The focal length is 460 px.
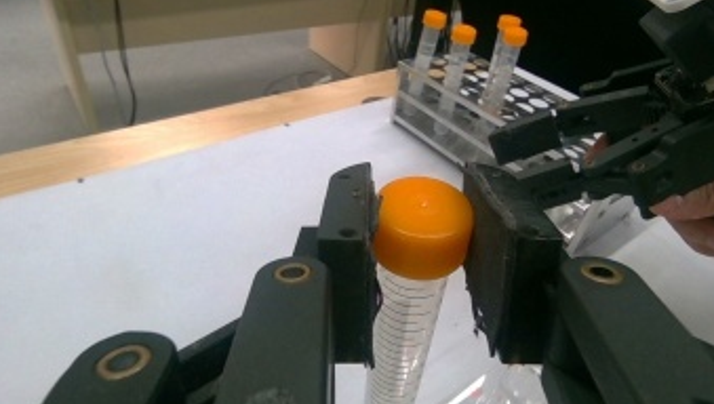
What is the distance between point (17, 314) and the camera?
0.939 ft

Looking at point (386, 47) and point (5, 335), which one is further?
point (386, 47)

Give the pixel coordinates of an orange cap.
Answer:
(424, 228)

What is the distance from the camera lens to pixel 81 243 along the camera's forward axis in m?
0.34

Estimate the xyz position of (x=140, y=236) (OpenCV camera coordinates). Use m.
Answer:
(-0.163, 0.026, 0.347)

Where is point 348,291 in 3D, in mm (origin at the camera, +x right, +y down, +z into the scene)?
(-1, 15, 79)

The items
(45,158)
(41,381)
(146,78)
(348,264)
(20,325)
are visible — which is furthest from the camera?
(146,78)

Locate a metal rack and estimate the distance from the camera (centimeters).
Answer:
(512,102), 42.1 centimeters

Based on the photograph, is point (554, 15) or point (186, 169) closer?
point (186, 169)

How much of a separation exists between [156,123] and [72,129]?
1445mm

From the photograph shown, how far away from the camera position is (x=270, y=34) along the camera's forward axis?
8.532 ft

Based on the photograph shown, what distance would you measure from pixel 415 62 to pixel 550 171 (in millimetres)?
280

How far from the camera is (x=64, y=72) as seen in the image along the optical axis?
184.8 cm

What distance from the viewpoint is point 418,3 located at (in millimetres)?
1585

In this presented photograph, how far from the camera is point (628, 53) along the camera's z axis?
1.07 meters

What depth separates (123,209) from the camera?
0.37 meters

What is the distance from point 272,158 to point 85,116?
1.39 metres

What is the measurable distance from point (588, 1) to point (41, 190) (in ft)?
4.05

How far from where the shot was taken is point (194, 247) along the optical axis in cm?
34.4
